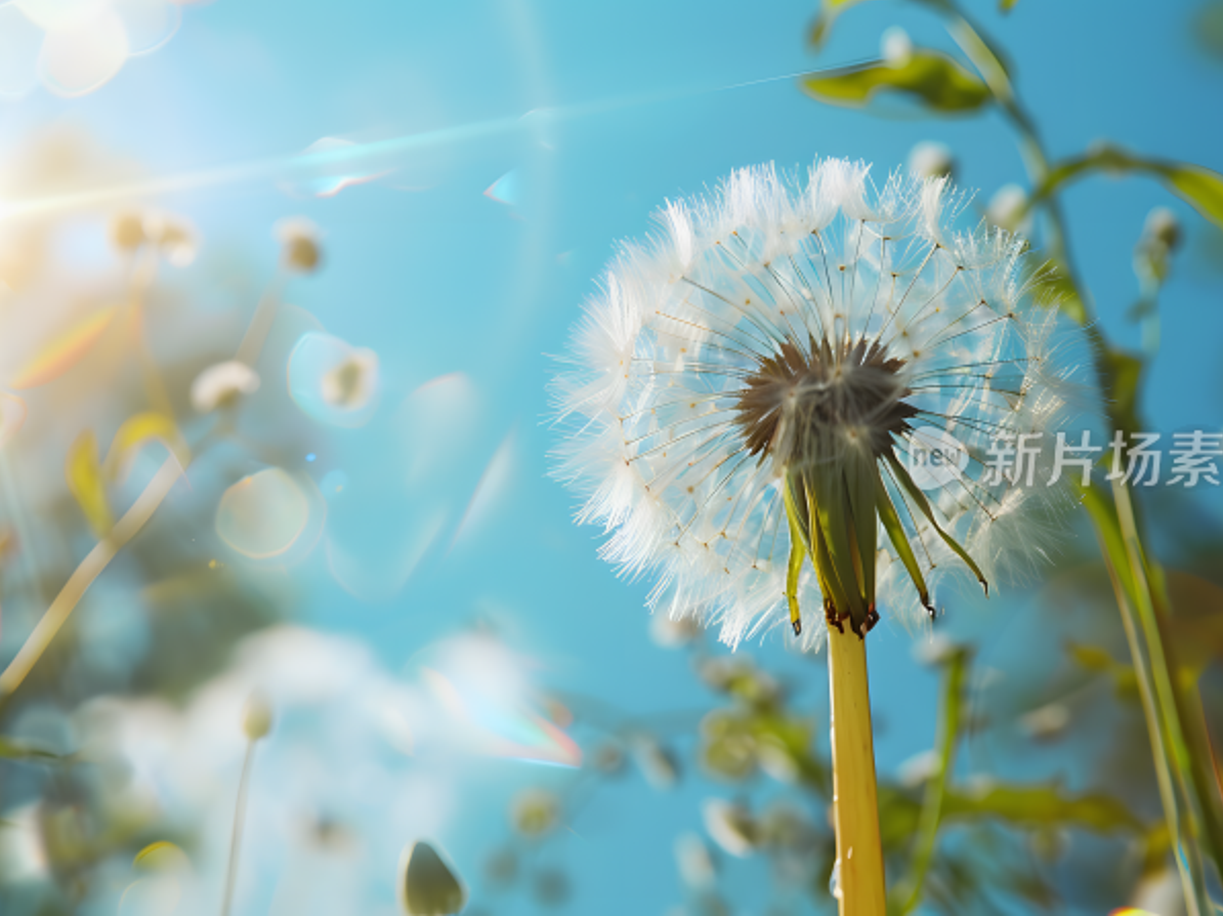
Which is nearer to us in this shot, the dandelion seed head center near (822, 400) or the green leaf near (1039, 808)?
The dandelion seed head center is closer.
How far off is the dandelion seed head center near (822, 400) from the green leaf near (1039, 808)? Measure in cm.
Around 6.0 cm.
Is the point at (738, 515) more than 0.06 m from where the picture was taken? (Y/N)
Y
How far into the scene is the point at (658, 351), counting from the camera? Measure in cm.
10.4 cm from the camera.
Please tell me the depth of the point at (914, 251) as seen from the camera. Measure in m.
The depth is 0.101 m.
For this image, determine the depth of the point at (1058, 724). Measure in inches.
It's 6.2 in away.
